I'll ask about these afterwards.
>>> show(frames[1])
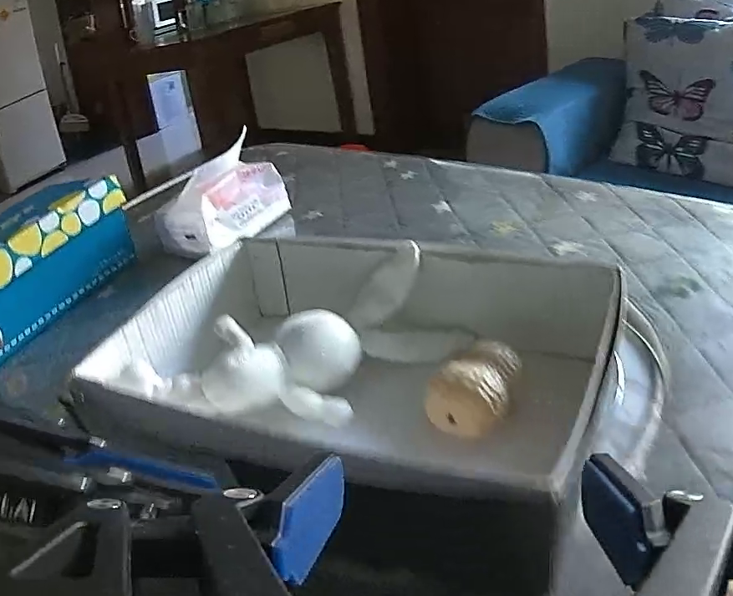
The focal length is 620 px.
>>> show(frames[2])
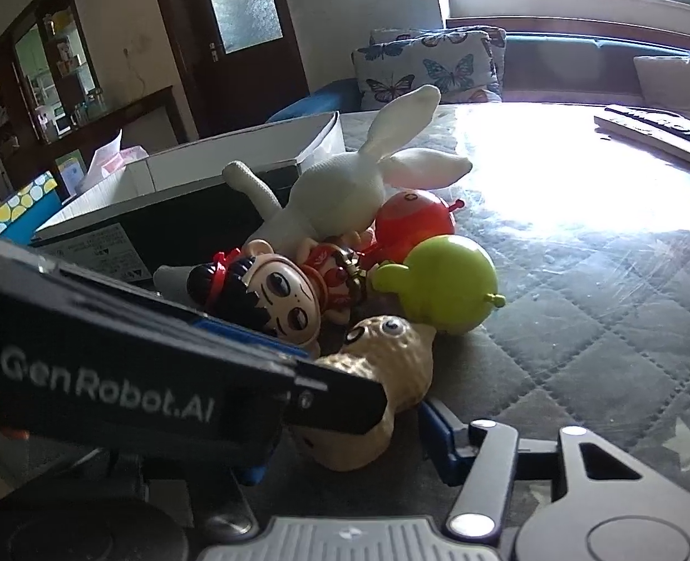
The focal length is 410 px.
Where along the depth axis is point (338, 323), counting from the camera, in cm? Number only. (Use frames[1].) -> 37.4
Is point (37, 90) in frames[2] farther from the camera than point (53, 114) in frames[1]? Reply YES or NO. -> NO
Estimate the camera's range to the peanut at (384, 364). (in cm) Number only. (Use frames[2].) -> 15.3
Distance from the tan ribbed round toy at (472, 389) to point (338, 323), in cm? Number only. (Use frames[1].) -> 9.6
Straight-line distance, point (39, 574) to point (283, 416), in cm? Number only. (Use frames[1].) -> 28.4
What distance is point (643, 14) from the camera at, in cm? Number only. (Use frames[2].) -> 156.7
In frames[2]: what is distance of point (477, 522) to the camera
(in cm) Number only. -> 5.4
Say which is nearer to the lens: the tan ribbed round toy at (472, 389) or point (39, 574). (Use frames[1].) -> point (39, 574)
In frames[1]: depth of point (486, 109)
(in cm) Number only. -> 139.7
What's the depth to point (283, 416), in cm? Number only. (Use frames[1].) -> 35.2
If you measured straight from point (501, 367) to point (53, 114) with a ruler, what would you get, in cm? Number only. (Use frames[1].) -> 474.5
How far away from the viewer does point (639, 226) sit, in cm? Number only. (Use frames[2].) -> 25.2
